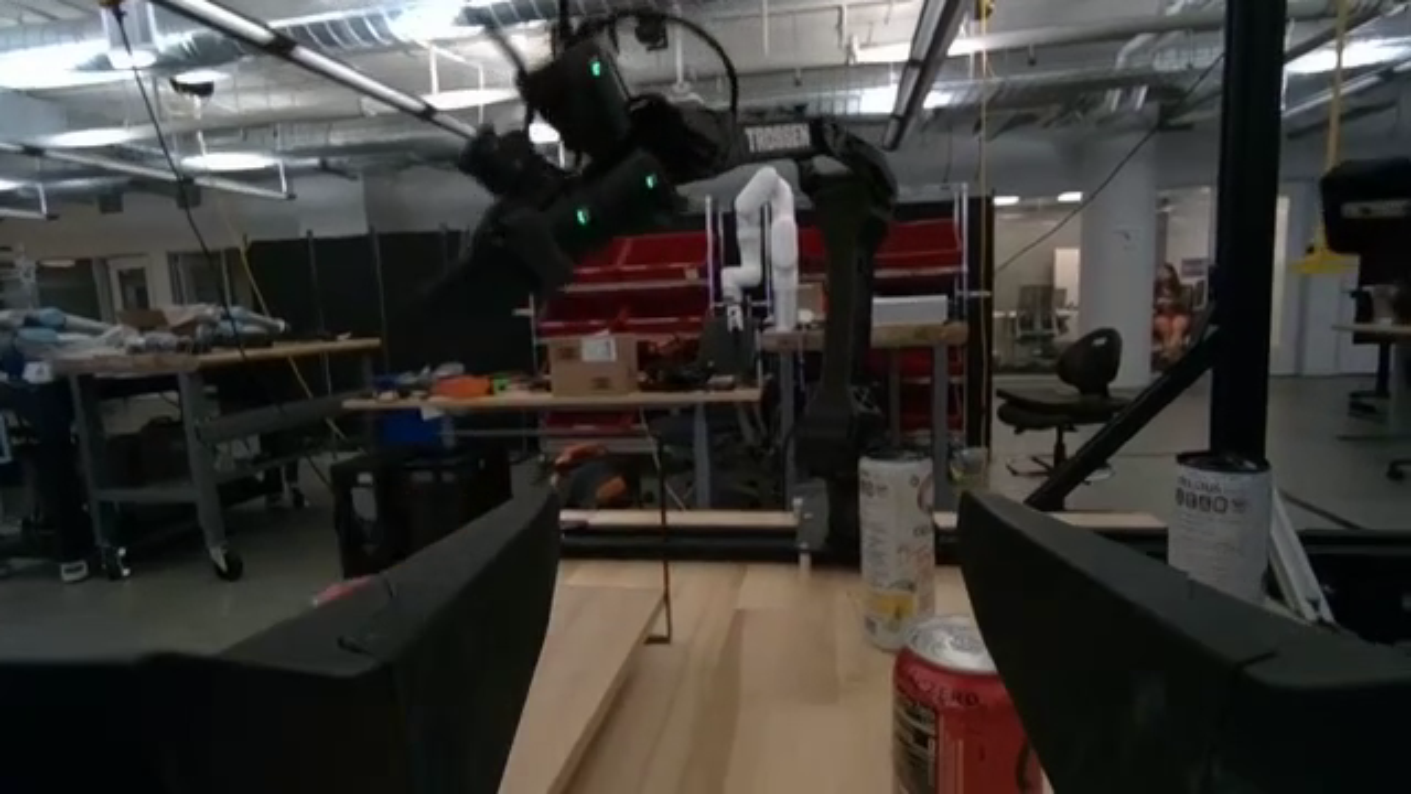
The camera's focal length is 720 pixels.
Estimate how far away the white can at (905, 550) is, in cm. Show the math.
True size ≈ 5.5 cm
Opposite edges: (860, 550), (933, 550)
Size in pixels = 933 − 860 = 73 px
Distance from the camera = focal length × true size / size in pixels = 720 × 5.5 / 73 = 54.2 cm
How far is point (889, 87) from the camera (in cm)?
477.2
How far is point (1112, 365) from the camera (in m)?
3.105
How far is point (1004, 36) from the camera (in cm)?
400.3
